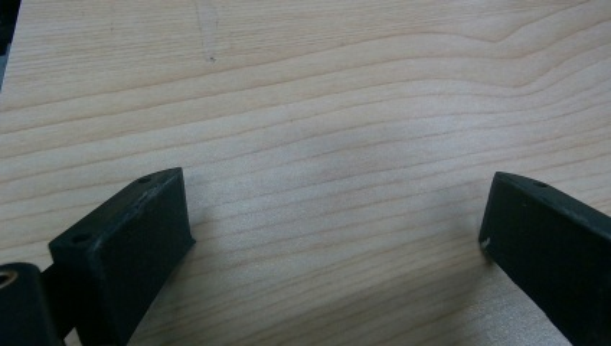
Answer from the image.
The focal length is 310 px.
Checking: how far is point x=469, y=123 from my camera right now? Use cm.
~11.8 centimeters
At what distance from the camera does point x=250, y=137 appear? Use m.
~0.114 meters
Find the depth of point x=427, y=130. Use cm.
~11.6 centimeters
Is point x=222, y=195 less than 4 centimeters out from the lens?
no
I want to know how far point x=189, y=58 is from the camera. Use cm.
~12.9 centimeters
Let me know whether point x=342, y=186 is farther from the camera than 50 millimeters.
yes
